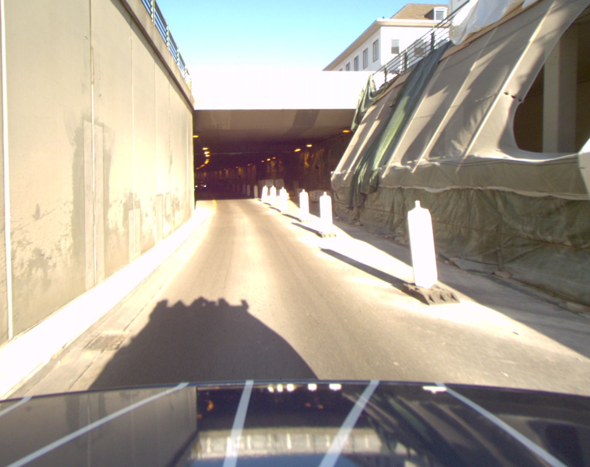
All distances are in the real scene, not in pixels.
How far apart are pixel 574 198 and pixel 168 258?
7.27 m

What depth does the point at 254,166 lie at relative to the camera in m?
64.5

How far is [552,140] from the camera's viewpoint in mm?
8430

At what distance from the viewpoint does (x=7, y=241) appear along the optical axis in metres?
3.32

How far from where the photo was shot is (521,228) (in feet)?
19.3

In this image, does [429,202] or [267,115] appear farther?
[267,115]

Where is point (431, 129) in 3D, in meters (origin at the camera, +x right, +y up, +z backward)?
(3.34, 2.62, -9.55)

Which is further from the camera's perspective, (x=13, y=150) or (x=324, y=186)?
(x=324, y=186)

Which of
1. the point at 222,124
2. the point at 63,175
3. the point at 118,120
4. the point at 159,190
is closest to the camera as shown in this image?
the point at 63,175

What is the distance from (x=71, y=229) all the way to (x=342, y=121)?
16101mm

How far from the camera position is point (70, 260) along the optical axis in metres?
4.62

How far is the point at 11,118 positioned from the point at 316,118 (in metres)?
16.0

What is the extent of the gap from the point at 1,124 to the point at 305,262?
610 centimetres

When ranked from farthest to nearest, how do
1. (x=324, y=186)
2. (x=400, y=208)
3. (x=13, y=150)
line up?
(x=324, y=186)
(x=400, y=208)
(x=13, y=150)

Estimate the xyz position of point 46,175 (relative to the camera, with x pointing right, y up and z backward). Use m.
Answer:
(-2.88, 0.66, -3.90)

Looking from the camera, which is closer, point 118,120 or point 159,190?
point 118,120

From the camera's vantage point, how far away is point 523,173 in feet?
17.7

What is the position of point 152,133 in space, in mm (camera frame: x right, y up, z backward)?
(-3553, 2447, -8553)

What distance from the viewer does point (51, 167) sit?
403 centimetres

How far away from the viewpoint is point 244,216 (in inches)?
733

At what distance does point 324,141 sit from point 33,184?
983 inches

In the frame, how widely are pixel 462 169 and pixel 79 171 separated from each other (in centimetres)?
641

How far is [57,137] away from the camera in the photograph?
4131 mm
